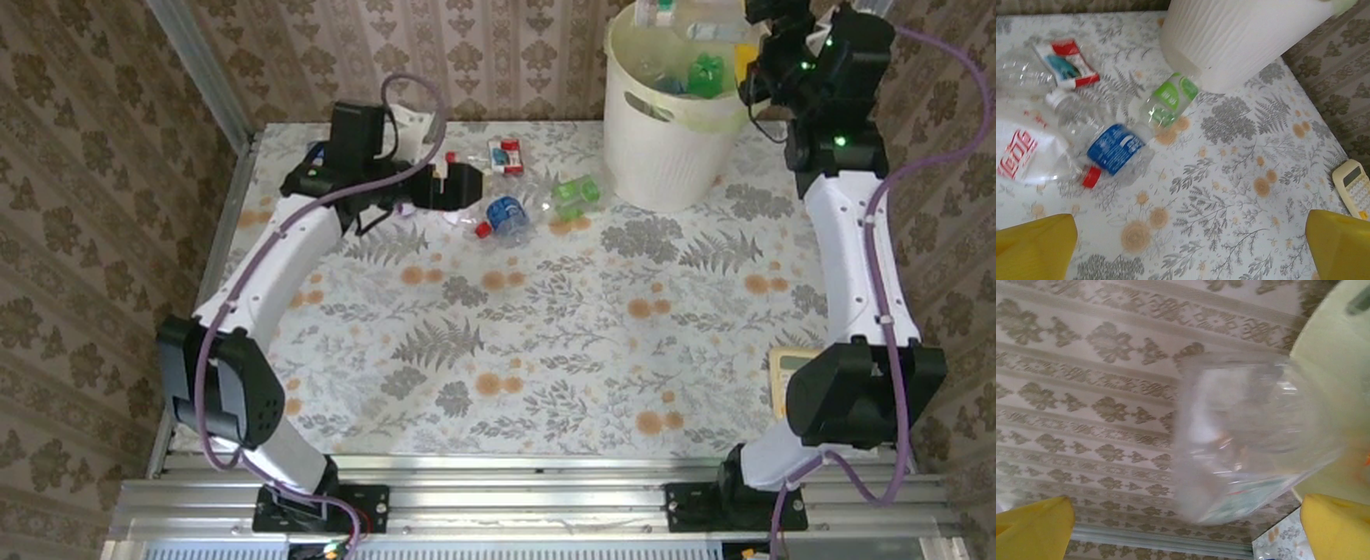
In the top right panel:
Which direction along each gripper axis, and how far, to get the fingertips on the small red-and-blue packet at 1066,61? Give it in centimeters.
17.7 cm to the left, 3.1 cm up and 27.9 cm forward
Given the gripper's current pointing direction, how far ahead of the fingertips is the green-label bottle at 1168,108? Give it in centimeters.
around 27.1 cm
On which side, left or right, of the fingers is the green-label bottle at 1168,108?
left
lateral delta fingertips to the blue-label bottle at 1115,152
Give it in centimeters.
9.0 cm to the left
